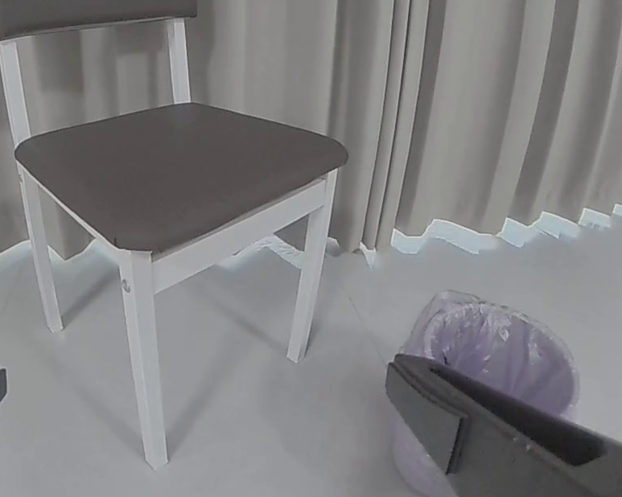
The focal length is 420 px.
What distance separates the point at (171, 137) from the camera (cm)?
55.5 cm.
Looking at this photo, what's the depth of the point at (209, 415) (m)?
0.698 m.
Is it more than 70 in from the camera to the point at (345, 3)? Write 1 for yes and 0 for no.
0
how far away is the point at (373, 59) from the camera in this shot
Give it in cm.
87.8 cm.
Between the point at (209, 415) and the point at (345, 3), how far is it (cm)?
89.8 cm.
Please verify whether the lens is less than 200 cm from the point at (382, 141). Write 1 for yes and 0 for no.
1
